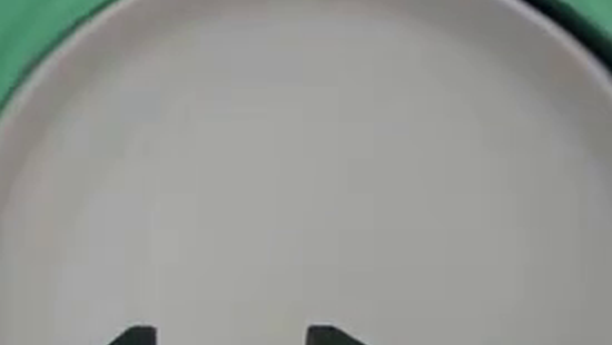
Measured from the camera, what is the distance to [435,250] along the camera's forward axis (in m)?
0.203

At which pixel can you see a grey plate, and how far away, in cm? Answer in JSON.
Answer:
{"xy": [341, 219], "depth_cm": 20.4}

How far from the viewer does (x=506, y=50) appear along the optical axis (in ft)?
0.664

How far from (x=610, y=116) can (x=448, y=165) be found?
39mm

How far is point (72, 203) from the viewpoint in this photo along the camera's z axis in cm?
19.1

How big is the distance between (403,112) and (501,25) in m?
0.032

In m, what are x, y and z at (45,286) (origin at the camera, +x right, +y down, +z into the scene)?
(-0.070, 0.030, 0.185)

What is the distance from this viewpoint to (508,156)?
0.204 meters

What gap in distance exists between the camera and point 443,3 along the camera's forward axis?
20.5 cm

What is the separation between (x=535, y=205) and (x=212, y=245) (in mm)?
84

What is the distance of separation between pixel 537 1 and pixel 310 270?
91 millimetres

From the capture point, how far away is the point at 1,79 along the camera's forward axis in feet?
0.681

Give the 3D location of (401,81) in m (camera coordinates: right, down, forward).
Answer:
(0.025, -0.024, 0.209)

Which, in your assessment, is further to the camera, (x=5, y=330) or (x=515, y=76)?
(x=515, y=76)

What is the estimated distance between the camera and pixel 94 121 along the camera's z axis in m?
0.197

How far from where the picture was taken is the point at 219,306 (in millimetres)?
193
